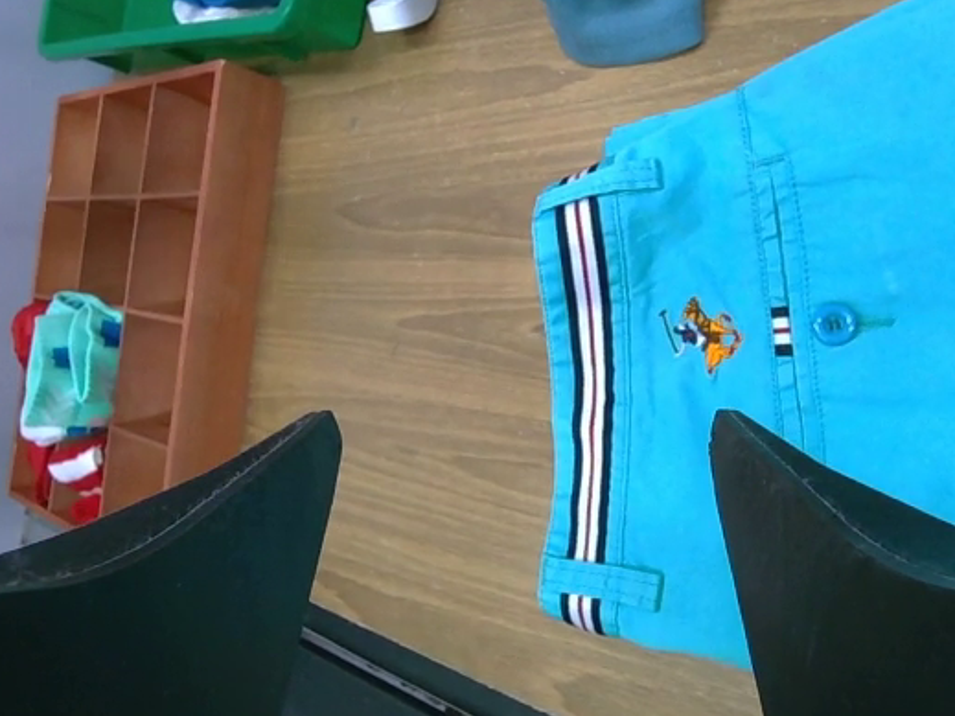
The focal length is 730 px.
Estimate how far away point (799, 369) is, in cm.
27.0
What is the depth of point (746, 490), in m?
0.123
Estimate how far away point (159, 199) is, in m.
0.514
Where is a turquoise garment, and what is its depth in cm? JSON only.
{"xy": [70, 383], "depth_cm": 50.7}
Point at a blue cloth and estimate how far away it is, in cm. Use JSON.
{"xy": [867, 251], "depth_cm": 25.9}
